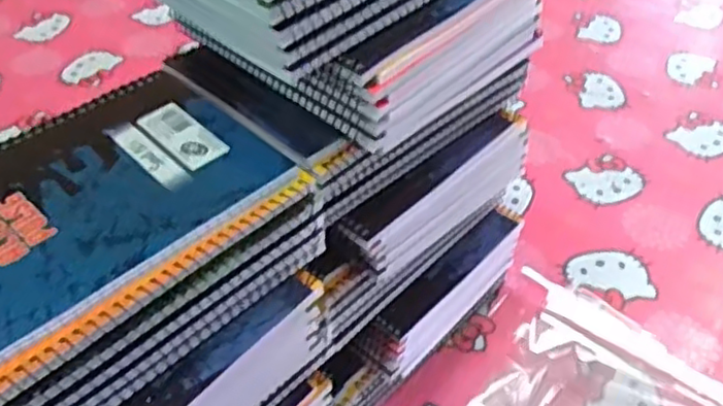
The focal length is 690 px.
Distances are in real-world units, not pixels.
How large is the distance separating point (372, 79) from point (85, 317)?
176 mm

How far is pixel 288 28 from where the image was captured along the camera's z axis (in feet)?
1.098

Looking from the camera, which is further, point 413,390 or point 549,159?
point 549,159

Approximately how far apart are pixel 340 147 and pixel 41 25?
0.838 meters

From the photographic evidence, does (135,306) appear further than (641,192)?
No

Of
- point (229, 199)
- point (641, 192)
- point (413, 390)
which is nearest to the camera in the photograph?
point (229, 199)

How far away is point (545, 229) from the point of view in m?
0.713

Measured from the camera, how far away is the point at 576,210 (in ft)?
2.384

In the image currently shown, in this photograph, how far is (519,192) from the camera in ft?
2.458

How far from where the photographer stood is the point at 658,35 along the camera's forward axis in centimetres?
95.5

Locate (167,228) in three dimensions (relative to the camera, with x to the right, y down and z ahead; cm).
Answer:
(-9.3, 1.2, 36.0)

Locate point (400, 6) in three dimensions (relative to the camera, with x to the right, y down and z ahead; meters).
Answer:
(0.023, -0.109, 0.379)

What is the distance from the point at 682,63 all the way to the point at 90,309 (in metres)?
0.830

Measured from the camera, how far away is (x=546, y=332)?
58.4 cm

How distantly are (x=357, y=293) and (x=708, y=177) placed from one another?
1.547ft

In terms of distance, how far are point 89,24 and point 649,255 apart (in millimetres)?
852

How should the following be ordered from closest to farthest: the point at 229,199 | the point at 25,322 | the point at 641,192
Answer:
the point at 25,322 → the point at 229,199 → the point at 641,192

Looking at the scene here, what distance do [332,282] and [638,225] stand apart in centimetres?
38.5

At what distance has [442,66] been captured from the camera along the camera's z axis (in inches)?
15.56

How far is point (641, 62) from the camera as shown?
0.910 metres

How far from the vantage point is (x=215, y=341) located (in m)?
0.389

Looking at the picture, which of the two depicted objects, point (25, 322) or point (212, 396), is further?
point (212, 396)

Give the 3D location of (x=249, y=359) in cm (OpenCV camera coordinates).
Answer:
(-5.7, 8.2, 38.4)
